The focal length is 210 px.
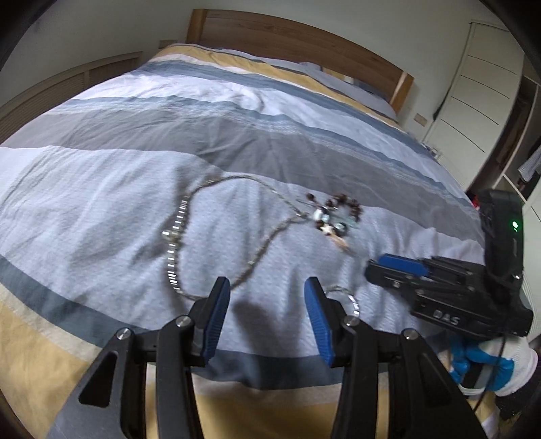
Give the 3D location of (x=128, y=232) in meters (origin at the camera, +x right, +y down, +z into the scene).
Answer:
(-0.108, 0.004, 0.134)

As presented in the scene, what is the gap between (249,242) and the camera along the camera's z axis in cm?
16.5

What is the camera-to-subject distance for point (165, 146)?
22.2cm

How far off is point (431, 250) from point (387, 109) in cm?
141.7

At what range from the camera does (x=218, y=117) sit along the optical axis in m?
0.323

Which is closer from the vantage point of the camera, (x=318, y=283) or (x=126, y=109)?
(x=318, y=283)

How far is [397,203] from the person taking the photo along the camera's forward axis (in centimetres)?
29.6

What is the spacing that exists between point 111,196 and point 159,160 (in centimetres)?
7.0

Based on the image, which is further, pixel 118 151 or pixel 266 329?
pixel 118 151

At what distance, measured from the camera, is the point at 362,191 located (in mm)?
278

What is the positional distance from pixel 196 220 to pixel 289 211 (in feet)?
0.293

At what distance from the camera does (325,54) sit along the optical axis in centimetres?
110.3

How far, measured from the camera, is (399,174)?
400 mm

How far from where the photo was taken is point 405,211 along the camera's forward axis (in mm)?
288

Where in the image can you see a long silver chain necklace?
(216, 236)

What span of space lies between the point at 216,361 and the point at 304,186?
20.2 cm

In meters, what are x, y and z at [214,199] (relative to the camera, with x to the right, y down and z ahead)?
(-0.049, -0.026, 0.186)

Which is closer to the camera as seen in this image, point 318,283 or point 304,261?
point 318,283
